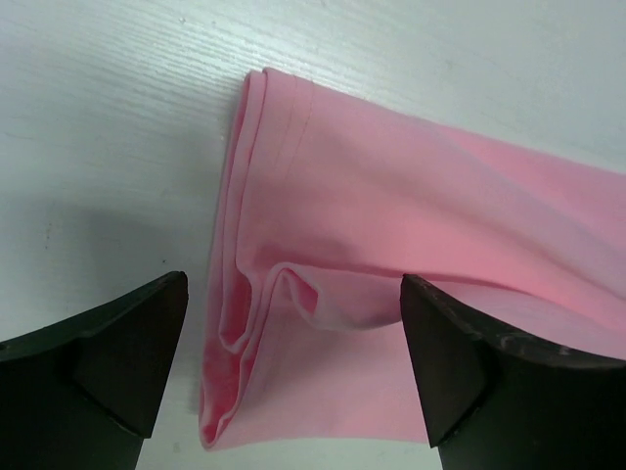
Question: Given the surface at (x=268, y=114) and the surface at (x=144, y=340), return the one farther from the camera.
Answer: Of the surface at (x=268, y=114) and the surface at (x=144, y=340), the more distant from the viewpoint is the surface at (x=268, y=114).

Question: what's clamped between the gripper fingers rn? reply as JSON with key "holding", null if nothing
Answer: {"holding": null}

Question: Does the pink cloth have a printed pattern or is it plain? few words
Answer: plain, solid pink

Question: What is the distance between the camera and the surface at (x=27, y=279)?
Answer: Judging by eye, the surface at (x=27, y=279) is 0.160m from the camera.

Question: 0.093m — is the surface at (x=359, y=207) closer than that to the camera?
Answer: no

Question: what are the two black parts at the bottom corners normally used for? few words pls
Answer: gripping and picking up objects

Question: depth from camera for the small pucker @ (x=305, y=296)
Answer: Looking through the camera, the small pucker @ (x=305, y=296) is about 0.168m away.

